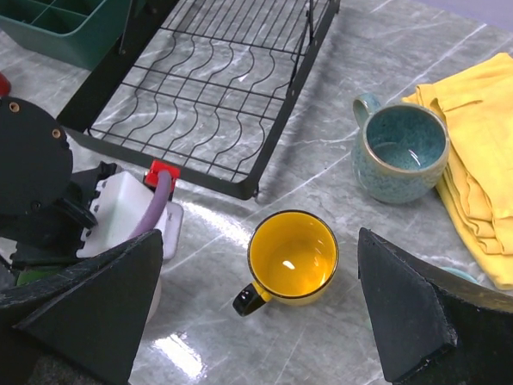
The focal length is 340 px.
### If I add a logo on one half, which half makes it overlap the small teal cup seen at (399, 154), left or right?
right

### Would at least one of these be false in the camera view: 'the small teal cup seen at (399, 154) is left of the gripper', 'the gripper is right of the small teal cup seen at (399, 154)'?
yes

